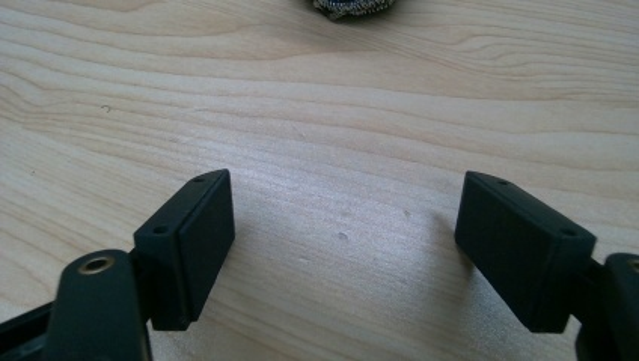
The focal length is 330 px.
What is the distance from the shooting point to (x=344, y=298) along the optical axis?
0.315 ft

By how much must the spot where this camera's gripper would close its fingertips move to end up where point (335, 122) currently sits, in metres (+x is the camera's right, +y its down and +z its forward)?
(-0.003, -0.029, 0.013)

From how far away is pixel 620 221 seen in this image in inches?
4.22

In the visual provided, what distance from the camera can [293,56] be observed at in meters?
0.142

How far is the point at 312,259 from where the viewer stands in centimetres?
10.1

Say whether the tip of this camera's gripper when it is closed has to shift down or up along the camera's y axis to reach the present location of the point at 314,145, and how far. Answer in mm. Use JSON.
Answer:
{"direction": "up", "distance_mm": 19}

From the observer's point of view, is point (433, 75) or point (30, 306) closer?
point (30, 306)

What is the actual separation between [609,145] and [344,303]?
11.5 centimetres

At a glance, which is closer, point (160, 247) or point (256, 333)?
point (160, 247)

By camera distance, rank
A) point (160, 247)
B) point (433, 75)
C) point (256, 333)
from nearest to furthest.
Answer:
point (160, 247) < point (256, 333) < point (433, 75)

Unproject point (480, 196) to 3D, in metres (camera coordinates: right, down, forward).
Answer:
(0.040, 0.004, 0.081)

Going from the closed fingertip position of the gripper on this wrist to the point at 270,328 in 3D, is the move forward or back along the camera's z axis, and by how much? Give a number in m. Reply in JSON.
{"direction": "back", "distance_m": 0.020}

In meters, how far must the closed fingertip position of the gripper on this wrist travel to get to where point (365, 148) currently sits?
0.021

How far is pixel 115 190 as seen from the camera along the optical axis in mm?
113

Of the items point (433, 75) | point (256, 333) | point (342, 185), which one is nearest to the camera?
point (256, 333)

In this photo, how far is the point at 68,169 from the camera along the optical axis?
0.116m

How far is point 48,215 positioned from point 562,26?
0.740 feet

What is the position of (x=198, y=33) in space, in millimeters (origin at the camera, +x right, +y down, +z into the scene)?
(-55, -67, 149)

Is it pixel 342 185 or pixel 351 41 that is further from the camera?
pixel 351 41

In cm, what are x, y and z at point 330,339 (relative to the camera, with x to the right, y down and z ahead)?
(0.3, 4.4, 9.1)

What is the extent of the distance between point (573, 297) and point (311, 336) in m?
0.062

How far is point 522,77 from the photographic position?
0.137m

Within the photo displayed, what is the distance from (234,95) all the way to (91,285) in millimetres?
94

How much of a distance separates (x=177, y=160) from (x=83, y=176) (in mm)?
33

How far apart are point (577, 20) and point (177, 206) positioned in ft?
0.634

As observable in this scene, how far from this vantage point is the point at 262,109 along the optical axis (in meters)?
0.129

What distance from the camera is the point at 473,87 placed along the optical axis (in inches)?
5.27
